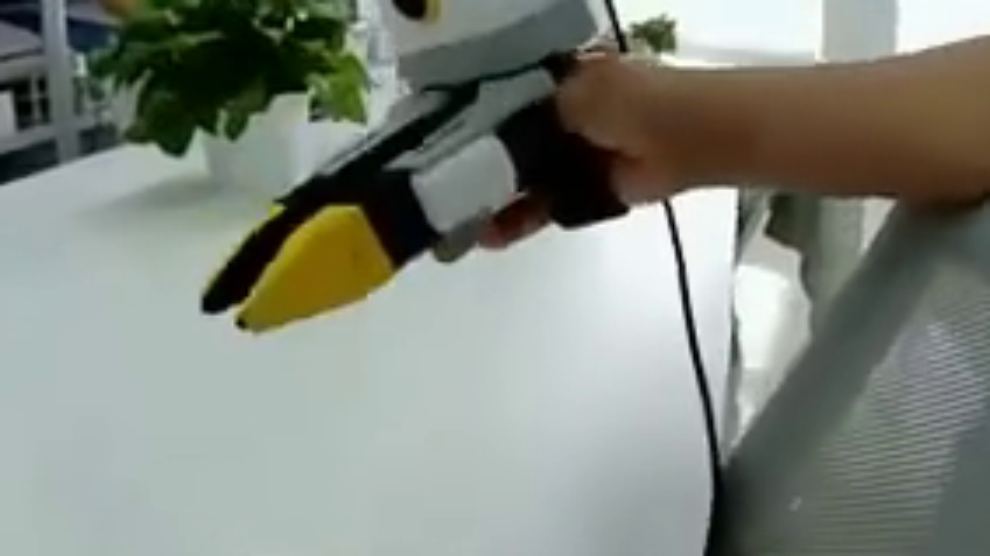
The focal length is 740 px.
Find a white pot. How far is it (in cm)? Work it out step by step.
Position in the image: (264, 162)
Endpoints: (213, 180), (307, 133)
Size in pixels = √((307 - 213)² + (180 - 133)²) = 105 px
Actual size ≈ 13.9 cm
Distance = focal length · actual size / size in pixels = 740 · 13.9 / 105 = 98.0 cm
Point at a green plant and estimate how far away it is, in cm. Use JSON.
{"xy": [201, 57], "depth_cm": 81.2}
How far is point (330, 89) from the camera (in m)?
0.822
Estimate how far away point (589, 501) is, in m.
0.352
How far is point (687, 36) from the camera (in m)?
4.969
